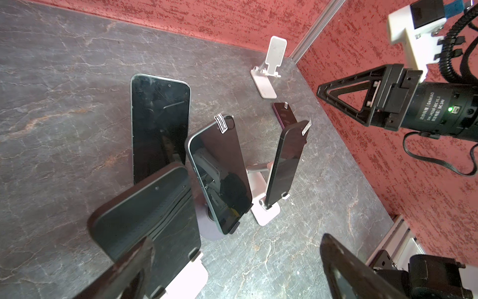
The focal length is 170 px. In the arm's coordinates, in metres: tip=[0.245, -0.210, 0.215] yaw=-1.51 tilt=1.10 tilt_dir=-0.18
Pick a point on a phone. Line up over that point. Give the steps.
Phone: at (219, 176)
Going straight down, the gripper lands at: (184, 256)
Gap right in the image ≈ 0.019 m
Gap up in the image ≈ 0.078 m
Image right, in the arm's axes = (cos(yaw), sin(yaw)) = (cos(-1.51), sin(-1.51)) = (0.061, -0.998)
Image up, in the arm's axes = (-sin(yaw), cos(yaw)) = (0.998, 0.061)
Move = gap right · image right + gap up · image up = 0.019 · (0.061, -0.998) + 0.078 · (0.998, 0.061) = (0.079, -0.014) m
New position = tip + move = (0.245, -0.210) + (0.079, -0.014) = (0.324, -0.224) m
Distance to move = √(0.079² + (-0.014)²) = 0.080 m
Lined up already (within 0.02 m)? 0.080 ≥ 0.02, so no
